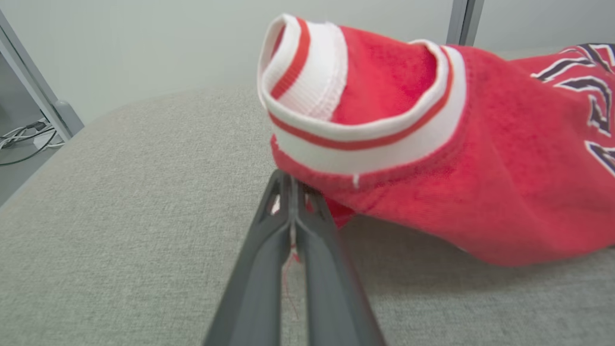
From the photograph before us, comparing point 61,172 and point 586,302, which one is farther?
point 61,172

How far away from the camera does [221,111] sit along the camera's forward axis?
0.320 metres

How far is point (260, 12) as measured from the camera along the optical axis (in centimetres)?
57.4

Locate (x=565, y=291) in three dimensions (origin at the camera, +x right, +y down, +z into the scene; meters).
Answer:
(0.126, 0.058, 0.142)

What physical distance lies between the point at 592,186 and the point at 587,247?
3.0 cm

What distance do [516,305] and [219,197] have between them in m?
0.185

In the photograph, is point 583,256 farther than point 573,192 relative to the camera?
Yes

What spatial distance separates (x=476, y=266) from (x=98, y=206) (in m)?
0.264

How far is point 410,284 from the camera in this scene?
152 millimetres

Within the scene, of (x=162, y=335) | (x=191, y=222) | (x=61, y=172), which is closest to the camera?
(x=162, y=335)

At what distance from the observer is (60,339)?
15.1 cm

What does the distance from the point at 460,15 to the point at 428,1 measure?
7.7cm

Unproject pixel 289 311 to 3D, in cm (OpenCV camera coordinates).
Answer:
(-0.9, 7.0, 15.0)

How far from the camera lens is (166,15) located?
22.74 inches

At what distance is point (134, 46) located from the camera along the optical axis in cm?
62.3

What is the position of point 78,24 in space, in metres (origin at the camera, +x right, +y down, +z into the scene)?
(-0.502, -0.324, 0.589)

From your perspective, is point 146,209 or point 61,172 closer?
point 146,209

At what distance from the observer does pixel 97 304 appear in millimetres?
164

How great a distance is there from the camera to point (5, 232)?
22.0cm

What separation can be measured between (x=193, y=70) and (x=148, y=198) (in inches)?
20.91

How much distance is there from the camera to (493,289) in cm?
14.7

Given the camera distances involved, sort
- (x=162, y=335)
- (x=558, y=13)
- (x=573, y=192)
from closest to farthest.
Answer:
(x=573, y=192) → (x=162, y=335) → (x=558, y=13)

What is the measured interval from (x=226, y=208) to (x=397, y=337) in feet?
0.424
